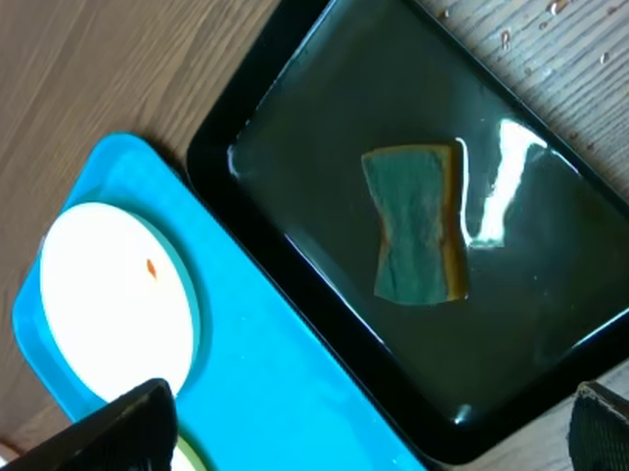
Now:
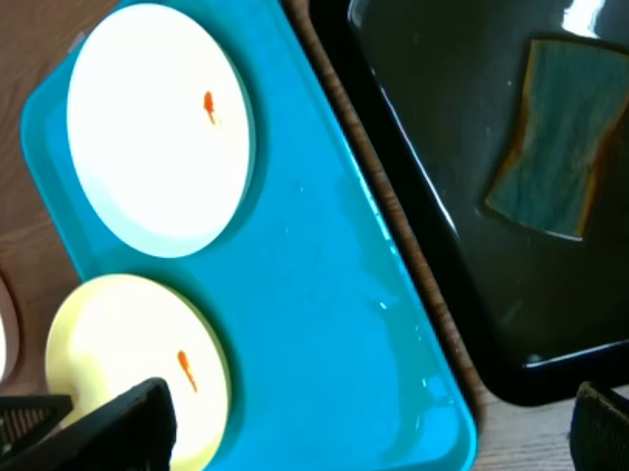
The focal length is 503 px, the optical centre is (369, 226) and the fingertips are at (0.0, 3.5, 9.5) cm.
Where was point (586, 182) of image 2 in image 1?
[442, 254]
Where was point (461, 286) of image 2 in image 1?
[385, 366]
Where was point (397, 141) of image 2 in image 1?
[300, 260]
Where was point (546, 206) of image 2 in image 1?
[416, 283]
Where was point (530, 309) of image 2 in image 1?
[447, 369]
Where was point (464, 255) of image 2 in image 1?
[378, 339]
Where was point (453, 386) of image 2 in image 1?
[414, 460]
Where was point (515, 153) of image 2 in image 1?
[383, 247]
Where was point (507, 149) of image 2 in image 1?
[379, 244]
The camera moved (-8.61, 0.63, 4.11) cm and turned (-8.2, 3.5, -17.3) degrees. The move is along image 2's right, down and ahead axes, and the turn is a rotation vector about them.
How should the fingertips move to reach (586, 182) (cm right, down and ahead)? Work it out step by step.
Match in image 1: (442, 254)
Lens distortion: small
Corrected for the turn = (442, 254) rotated by (8.2, -3.5, 17.3) degrees = (410, 199)
Shift in x = 410 - 586 = -176 px
Pixels from centre = 410 - 369 = 41 px
Depth = (focal length × move right - pixels from centre × move ahead) / shift = (503 × (-8.61) - 41 × 4.11) / (-176) = (-4330.83 - 168.51) / (-176) = -4499.34 / (-176) = 25.6 cm
Right of the camera = (x - centre x) × depth / focal length = (586 - 369) × 25.6 / 503 = 11.0 cm
Down from the camera = (y - centre y) × depth / focal length = (182 - 226) × 25.6 / 503 = -2.2 cm
From the fingertips = (right, down, depth) - fingertips = (11.0, -2.2, 25.6) - (0.0, 3.5, 9.5) = (11.0, -5.7, 16.1) cm
Between the fingers? no
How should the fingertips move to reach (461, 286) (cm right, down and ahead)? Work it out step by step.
Match in image 1: (385, 366)
Lens distortion: small
Corrected for the turn = (385, 366) rotated by (8.2, -3.5, 17.3) degrees = (324, 286)
Shift in x = 324 - 461 = -137 px
Pixels from centre = 324 - 369 = -45 px
Depth = (focal length × move right - pixels from centre × move ahead) / shift = (503 × (-8.61) - (-45) × 4.11) / (-137) = (-4330.83 - (-184.95)) / (-137) = -4145.88 / (-137) = 30.3 cm
Right of the camera = (x - centre x) × depth / focal length = (461 - 369) × 30.3 / 503 = 5.5 cm
Down from the camera = (y - centre y) × depth / focal length = (286 - 226) × 30.3 / 503 = 3.6 cm
From the fingertips = (right, down, depth) - fingertips = (5.5, 3.6, 30.3) - (0.0, 3.5, 9.5) = (5.5, 0.1, 20.8) cm
Between the fingers? no
